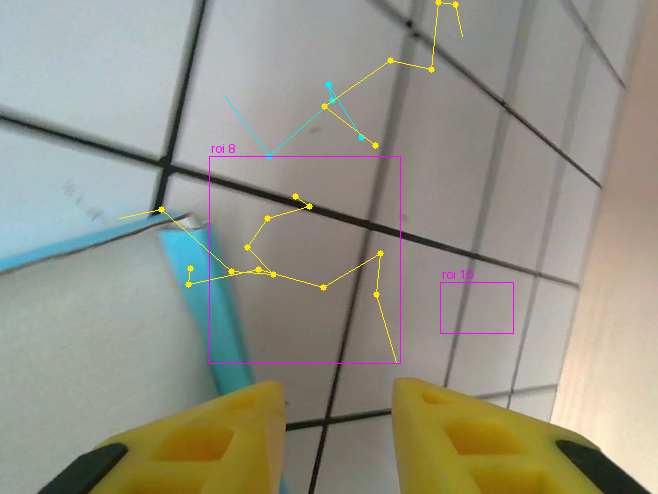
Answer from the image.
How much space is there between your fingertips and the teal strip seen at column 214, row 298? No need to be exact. About 7 cm straight-line.
